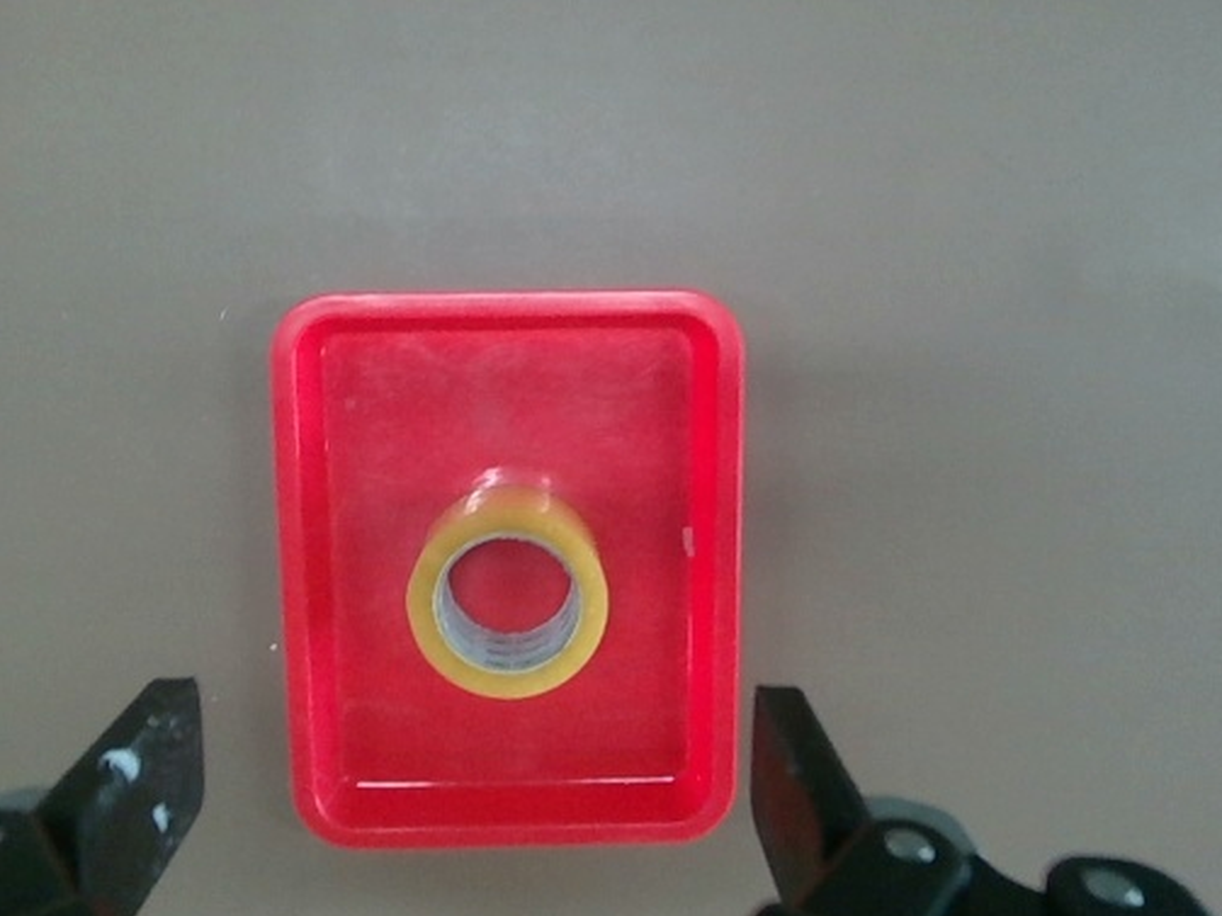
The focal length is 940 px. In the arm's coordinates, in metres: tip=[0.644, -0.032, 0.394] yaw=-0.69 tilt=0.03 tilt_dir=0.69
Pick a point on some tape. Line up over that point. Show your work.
Tape: pixel (496, 664)
Going straight down, the gripper lands at: (520, 405)
Gap right in the image ≈ -0.015 m
Gap up in the image ≈ -0.145 m
Image right, in the arm's axes = (cos(yaw), sin(yaw)) = (cos(-0.69), sin(-0.69)) = (0.771, -0.637)
Image up, in the arm's axes = (-sin(yaw), cos(yaw)) = (0.637, 0.771)
Move = gap right * image right + gap up * image up = -0.015 * (0.771, -0.637) + (-0.145) * (0.637, 0.771) = (-0.104, -0.102) m
New position = tip + move = (0.644, -0.032) + (-0.104, -0.102) = (0.540, -0.134) m
Length of the move = sqrt((-0.104)^2 + (-0.102)^2) = 0.146 m
Lined up already (within 0.02 m)? 0.146 >= 0.02, so no
